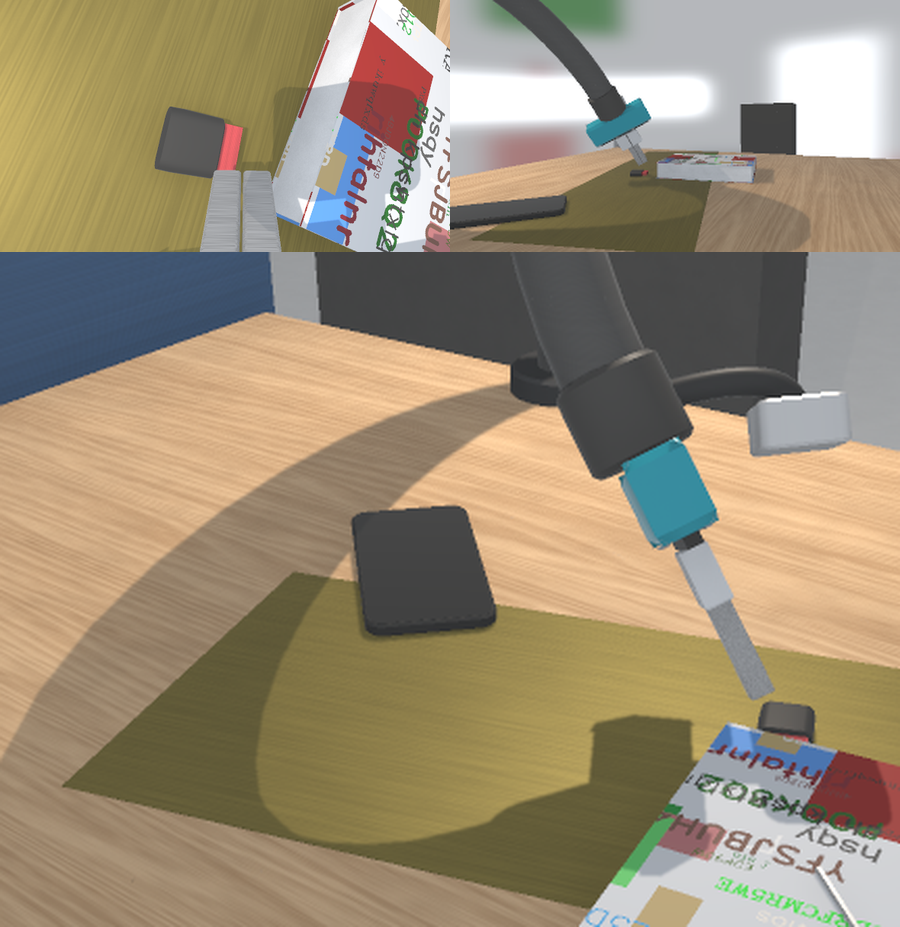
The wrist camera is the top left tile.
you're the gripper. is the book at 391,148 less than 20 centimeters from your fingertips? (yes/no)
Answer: yes
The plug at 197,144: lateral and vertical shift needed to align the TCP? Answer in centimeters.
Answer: left: 1.9 centimeters, up: 0.7 centimeters
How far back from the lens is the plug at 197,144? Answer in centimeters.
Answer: approximately 12.5 centimeters
